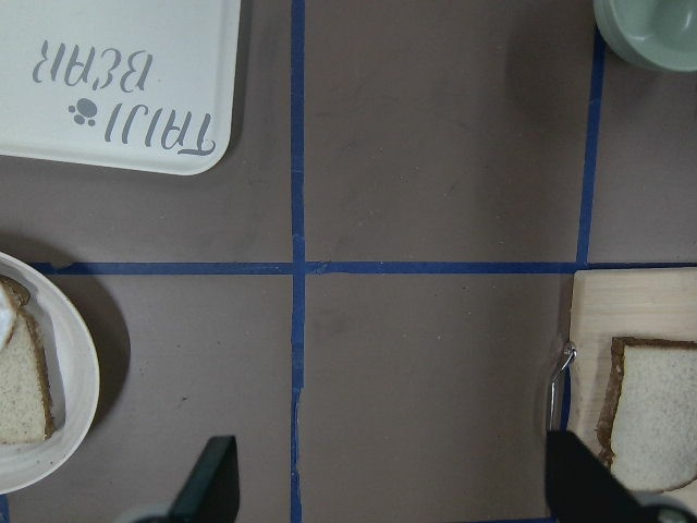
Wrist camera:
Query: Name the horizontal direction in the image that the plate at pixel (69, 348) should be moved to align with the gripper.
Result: Right
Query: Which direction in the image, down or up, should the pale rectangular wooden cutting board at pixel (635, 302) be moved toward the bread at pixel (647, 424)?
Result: Down
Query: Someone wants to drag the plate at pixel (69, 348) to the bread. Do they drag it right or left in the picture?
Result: Right
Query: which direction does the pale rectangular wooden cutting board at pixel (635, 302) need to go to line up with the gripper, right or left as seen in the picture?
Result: Left
